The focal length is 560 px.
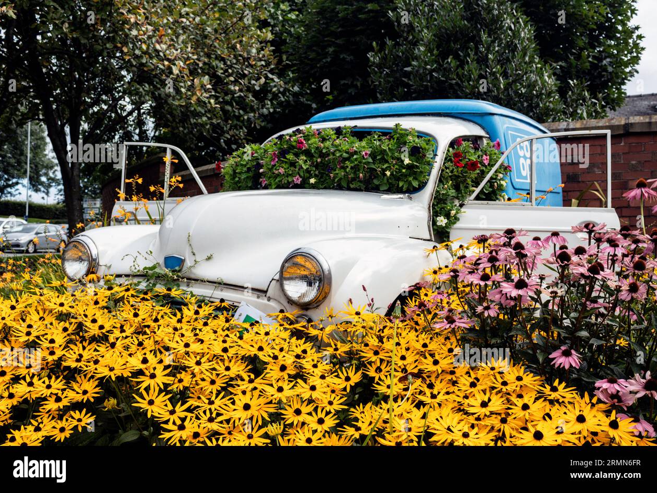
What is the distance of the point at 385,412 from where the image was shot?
66.9 inches

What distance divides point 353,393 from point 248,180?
8.86ft

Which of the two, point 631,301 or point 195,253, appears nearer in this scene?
point 631,301

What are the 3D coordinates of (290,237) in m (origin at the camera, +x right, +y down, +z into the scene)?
(-0.22, -0.05, 3.25)

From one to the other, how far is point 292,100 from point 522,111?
4.87 m

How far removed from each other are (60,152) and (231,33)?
4177mm

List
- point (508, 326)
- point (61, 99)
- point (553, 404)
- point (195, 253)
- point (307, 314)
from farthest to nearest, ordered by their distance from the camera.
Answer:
point (61, 99) → point (195, 253) → point (307, 314) → point (508, 326) → point (553, 404)

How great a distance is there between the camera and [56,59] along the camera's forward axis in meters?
10.6

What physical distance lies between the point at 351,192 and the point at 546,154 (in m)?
2.92

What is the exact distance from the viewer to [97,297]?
8.30ft

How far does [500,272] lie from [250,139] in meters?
10.0

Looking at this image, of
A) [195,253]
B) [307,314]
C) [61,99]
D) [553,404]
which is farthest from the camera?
[61,99]

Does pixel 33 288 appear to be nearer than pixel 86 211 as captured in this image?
Yes

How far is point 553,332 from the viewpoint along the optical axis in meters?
2.16

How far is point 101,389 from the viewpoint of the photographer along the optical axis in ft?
6.62

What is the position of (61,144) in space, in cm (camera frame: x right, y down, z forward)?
(-541, -207, 1132)

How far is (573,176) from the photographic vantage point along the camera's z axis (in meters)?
7.19

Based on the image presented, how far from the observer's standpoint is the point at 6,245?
22.1 ft

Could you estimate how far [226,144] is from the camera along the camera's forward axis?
1196 cm

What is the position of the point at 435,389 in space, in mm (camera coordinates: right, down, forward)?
(350, 466, 1820)

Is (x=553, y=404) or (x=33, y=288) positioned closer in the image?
(x=553, y=404)

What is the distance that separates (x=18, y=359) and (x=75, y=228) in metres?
8.44

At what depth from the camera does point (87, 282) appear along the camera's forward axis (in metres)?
3.20
